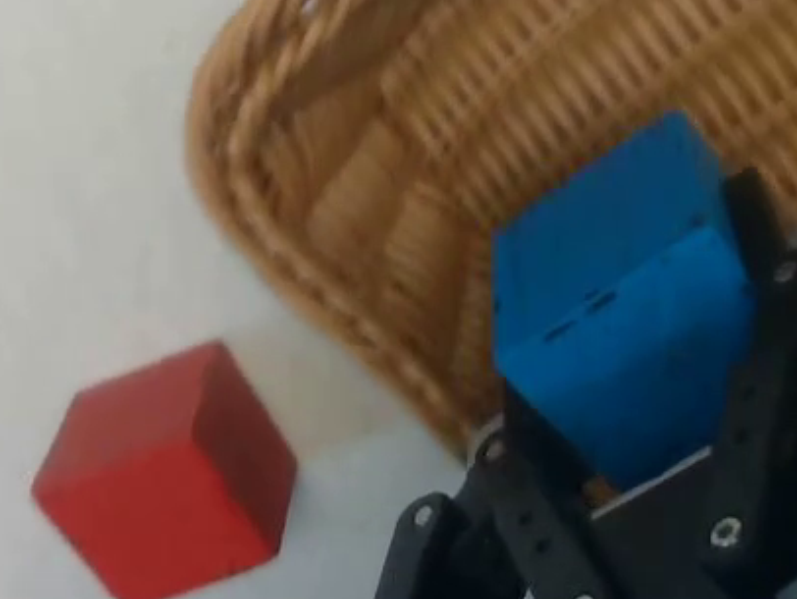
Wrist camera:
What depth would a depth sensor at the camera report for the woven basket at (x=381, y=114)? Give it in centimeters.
I'd estimate 29.9 centimeters.

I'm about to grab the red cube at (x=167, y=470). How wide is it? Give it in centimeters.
About 7.0 centimeters across.

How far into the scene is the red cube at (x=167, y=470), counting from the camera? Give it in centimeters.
Roughly 31.6 centimeters from the viewpoint.

